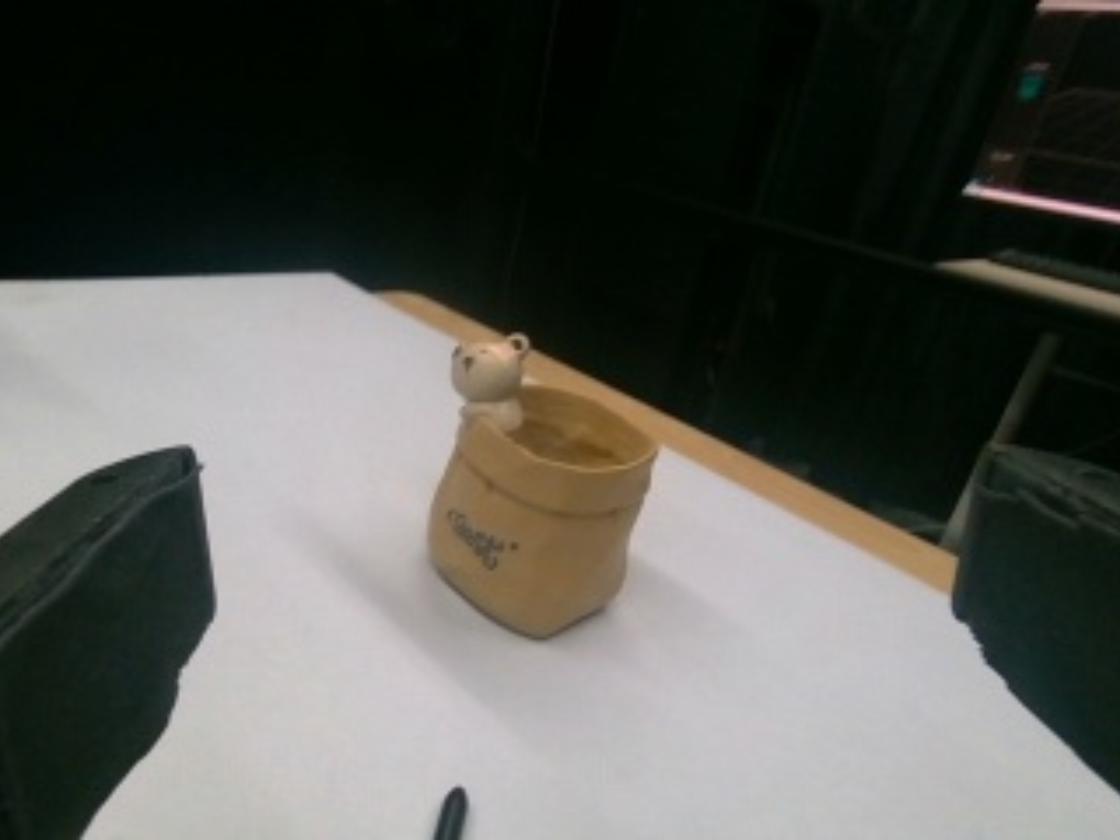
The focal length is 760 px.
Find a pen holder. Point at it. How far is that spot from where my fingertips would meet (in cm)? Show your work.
Where the fingertips would meet: at (569, 464), depth ≈ 11.2 cm
Pen holder: at (544, 516), depth ≈ 27.6 cm
Forward = object depth - fingertip depth = 27.6 - 11.2 = 16.4 cm
Right of the fingertips ≈ 0.4 cm
Down from the fingertips ≈ 2.8 cm
Total distance = √(forward² + right² + down²) = √(16.4² + 0.4² + 2.8²) = 16.6 cm
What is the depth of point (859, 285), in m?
1.935
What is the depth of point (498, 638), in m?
0.295
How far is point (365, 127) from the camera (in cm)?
149.5
